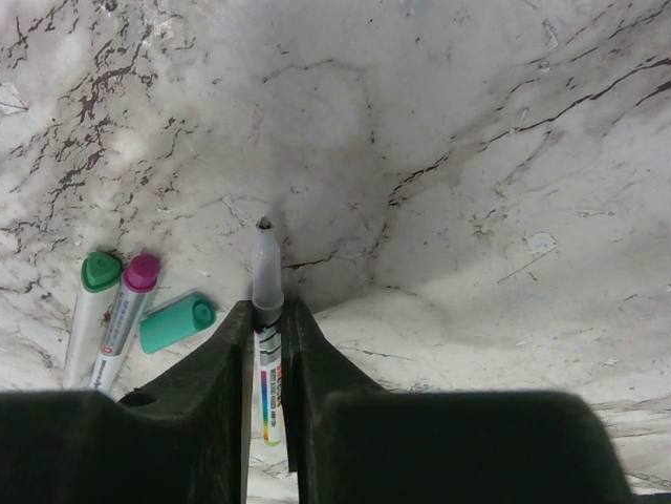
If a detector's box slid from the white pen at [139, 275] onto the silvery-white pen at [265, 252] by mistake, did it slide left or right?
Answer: right
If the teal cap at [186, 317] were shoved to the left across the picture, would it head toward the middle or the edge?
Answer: the edge
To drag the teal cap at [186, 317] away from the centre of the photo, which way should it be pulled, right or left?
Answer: left
